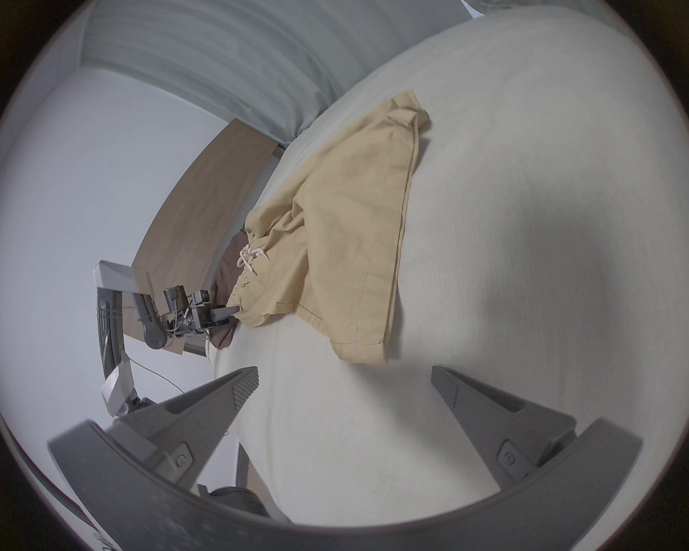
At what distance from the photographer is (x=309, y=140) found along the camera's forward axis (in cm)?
68.3

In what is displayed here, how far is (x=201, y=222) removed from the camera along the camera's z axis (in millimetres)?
840

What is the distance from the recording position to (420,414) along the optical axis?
3.40 inches

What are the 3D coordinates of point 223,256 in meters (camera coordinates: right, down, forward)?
(-0.404, -0.066, 0.556)

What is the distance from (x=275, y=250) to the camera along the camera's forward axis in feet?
1.097

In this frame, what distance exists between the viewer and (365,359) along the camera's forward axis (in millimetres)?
113

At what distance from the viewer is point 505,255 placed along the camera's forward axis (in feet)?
0.273

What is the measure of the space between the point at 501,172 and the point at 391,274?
111mm

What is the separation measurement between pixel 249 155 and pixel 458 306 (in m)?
1.439

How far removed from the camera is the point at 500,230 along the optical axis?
8.9 centimetres

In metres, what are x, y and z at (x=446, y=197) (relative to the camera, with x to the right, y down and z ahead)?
(0.080, -0.060, 0.125)

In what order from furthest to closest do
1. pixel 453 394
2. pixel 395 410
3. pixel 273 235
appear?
pixel 273 235 > pixel 395 410 > pixel 453 394

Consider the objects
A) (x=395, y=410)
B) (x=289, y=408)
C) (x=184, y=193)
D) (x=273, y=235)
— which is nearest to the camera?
(x=395, y=410)

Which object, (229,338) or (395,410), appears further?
(229,338)

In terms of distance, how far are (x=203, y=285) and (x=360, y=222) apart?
3.238 ft

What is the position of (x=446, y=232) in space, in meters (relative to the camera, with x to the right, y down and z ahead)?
(0.072, -0.030, 0.117)

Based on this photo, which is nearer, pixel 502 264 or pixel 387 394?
pixel 502 264

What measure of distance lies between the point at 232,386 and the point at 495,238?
0.158 meters

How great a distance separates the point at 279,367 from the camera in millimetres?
213

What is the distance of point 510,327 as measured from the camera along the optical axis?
0.071m

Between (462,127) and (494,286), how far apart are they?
160 millimetres

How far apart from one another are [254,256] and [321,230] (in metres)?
0.258

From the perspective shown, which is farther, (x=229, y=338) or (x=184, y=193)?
(x=184, y=193)
